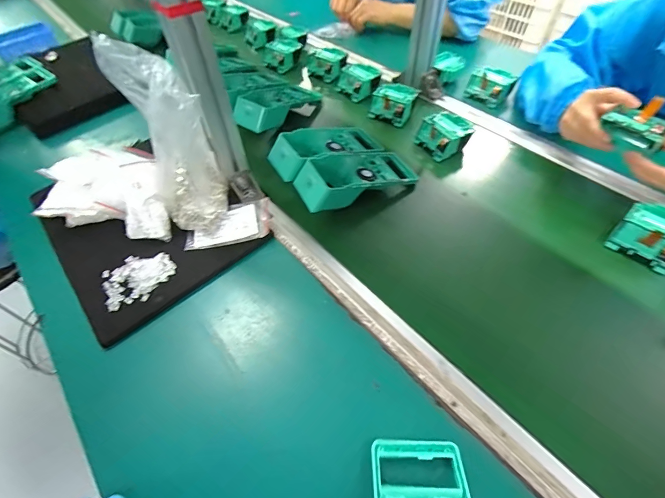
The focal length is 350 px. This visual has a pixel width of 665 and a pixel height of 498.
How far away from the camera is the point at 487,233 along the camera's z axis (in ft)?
2.040

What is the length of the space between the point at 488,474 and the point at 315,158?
45.2 centimetres

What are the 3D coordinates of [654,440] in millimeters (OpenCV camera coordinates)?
(511, 305, 558)

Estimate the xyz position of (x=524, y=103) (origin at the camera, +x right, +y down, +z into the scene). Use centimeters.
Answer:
(35.0, -26.5, 64.1)

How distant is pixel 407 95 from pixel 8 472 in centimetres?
182.1

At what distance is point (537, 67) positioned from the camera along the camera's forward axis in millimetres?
667

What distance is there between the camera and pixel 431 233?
621 millimetres

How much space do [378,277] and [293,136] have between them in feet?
0.952

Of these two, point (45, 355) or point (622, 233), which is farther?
point (45, 355)

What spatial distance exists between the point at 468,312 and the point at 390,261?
0.183 metres

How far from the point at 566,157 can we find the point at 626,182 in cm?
9.3

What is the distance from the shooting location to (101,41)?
41.9 centimetres

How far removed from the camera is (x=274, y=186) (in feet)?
1.904

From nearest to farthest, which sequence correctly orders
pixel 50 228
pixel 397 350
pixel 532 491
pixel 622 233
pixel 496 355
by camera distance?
pixel 532 491 < pixel 397 350 < pixel 622 233 < pixel 50 228 < pixel 496 355

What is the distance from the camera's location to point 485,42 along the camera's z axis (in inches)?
36.79

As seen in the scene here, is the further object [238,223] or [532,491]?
[238,223]

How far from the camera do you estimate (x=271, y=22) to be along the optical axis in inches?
37.14

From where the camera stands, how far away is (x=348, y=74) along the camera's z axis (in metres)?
0.744

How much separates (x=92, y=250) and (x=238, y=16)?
2.854 feet

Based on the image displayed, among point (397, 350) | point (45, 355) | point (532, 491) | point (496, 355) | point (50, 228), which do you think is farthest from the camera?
point (45, 355)

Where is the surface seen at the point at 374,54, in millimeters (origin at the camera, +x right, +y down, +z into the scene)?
(112, -516, 934)

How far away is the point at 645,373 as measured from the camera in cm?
55.6

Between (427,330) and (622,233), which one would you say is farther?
(427,330)
